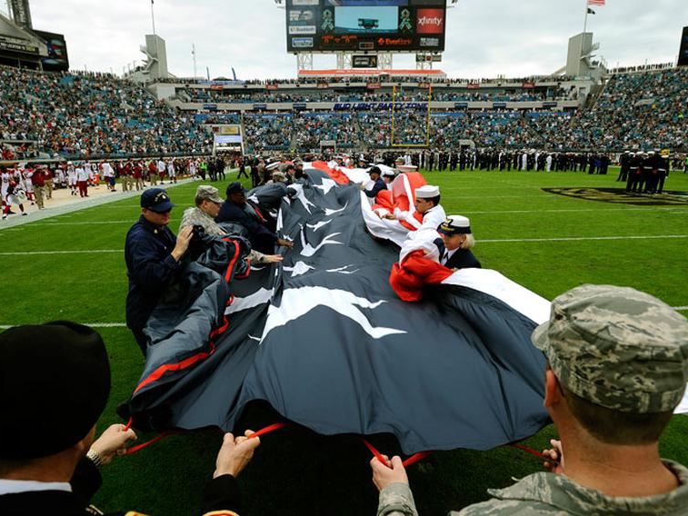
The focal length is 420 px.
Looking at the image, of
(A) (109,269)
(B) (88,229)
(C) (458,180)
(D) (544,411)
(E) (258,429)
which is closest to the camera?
(D) (544,411)

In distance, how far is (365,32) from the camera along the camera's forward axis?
4819 cm

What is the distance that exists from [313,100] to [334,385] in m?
63.3

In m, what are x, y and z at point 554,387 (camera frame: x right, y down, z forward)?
(0.54, 0.33, 1.07)

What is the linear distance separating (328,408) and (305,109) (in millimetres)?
62400

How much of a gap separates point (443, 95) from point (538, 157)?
107ft

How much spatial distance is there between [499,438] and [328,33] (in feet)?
178

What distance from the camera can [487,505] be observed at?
1.02 meters

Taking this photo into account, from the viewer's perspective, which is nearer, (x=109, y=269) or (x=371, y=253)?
(x=371, y=253)

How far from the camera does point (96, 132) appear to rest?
1647 inches

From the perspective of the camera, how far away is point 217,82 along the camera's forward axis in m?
62.9

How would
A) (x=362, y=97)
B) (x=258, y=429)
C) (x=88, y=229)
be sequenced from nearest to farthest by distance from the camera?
(x=258, y=429) → (x=88, y=229) → (x=362, y=97)

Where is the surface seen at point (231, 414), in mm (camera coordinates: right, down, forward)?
(-618, 858, 2294)

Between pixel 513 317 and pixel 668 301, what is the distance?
4.36 metres

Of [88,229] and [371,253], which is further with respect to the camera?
[88,229]

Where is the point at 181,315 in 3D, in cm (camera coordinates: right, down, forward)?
(-131, 46, 337)

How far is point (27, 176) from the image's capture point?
18.7 meters

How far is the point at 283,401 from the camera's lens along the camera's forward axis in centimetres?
221

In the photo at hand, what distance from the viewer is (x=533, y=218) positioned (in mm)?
12038

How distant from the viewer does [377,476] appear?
1636mm

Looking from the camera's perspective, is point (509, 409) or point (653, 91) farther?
point (653, 91)

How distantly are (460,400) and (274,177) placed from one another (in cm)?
834

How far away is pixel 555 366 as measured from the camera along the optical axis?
3.42 feet
